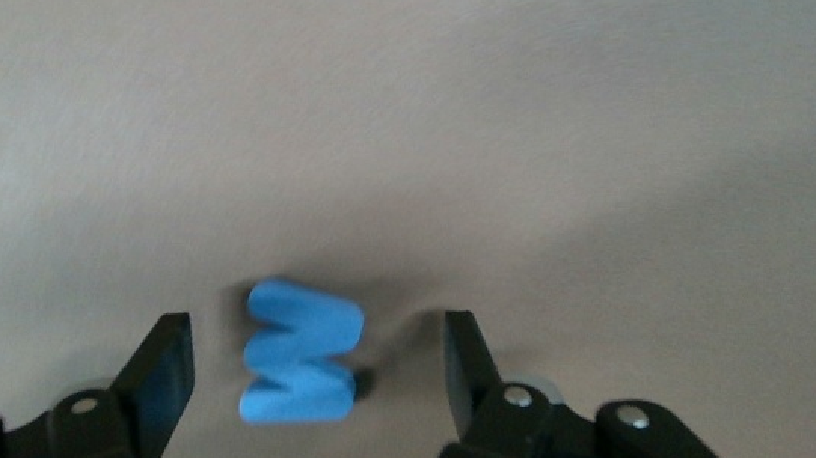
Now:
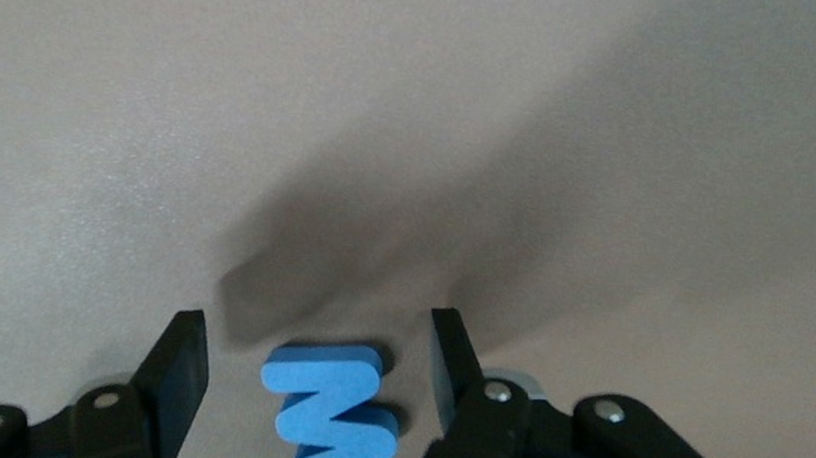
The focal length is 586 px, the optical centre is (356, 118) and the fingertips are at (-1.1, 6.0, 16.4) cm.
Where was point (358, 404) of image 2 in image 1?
[333, 353]
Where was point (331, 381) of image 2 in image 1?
[312, 324]
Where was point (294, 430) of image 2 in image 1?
[263, 362]
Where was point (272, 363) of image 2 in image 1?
[252, 294]
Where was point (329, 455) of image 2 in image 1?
[285, 396]
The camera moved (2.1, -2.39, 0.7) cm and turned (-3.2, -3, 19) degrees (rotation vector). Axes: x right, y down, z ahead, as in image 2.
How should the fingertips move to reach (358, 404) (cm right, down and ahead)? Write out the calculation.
Same point in image 1: (333, 353)
Lens distortion: small
With the camera's turn undone = (333, 353) rotated by (3.2, 3, -19) degrees = (434, 307)
Disparity in y = 307 − 404 = -97 px
Pixels from centre = 307 − 118 = 189 px
Depth = (focal length × move down − pixels from centre × move ahead) ÷ disparity = (586 × (-2.39) − 189 × 0.7) ÷ (-97) = (-1400.54 − 132.3) ÷ (-97) = -1532.84 ÷ (-97) = 15.8 cm
Right of the camera = (x − centre x) × depth ÷ focal length = (358 − 356) × 15.8 ÷ 586 = 0.1 cm
Down from the camera = (y − centre y) × depth ÷ focal length = (404 − 118) × 15.8 ÷ 586 = 7.7 cm
From the fingertips = (right, down, depth) − fingertips = (0.1, 7.7, 15.8) − (-1.1, 6.0, 16.4) = (1.2, 1.7, -0.6) cm
Between the fingers? maybe
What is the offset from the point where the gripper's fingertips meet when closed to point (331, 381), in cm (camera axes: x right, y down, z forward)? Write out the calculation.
Same point in image 1: (312, 324)
Lens distortion: small
With the camera's turn undone = (312, 324) rotated by (3.2, 3, -19) degrees = (406, 287)
Disparity in y = 287 − 381 = -94 px
Pixels from centre = 287 − 118 = 169 px
Depth = (focal length × move down − pixels from centre × move ahead) ÷ disparity = (586 × (-2.39) − 169 × 0.7) ÷ (-94) = (-1400.54 − 118.3) ÷ (-94) = -1518.84 ÷ (-94) = 16.2 cm
Right of the camera = (x − centre x) × depth ÷ focal length = (331 − 356) × 16.2 ÷ 586 = -0.7 cm
Down from the camera = (y − centre y) × depth ÷ focal length = (381 − 118) × 16.2 ÷ 586 = 7.3 cm
From the fingertips = (right, down, depth) − fingertips = (-0.7, 7.3, 16.2) − (-1.1, 6.0, 16.4) = (0.4, 1.3, -0.2) cm
Between the fingers? maybe
